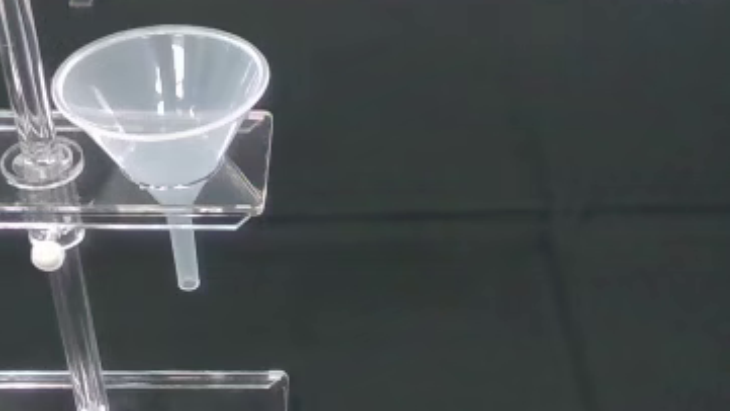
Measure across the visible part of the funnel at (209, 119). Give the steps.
Real span ~ 7.0 cm
Opposite edges: (128, 175), (268, 79)
Apparent span = sqrt((268 - 128)**2 + (175 - 79)**2) = 170 px
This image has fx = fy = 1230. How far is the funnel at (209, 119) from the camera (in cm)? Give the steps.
Depth = focal length * real span / apparent span = 1230 * 7.0 / 170 = 50.6 cm
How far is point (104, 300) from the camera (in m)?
0.745
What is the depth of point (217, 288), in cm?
75.3
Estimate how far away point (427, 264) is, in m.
0.771
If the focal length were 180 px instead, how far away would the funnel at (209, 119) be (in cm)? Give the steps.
Depth = focal length * real span / apparent span = 180 * 7.0 / 170 = 7.4 cm
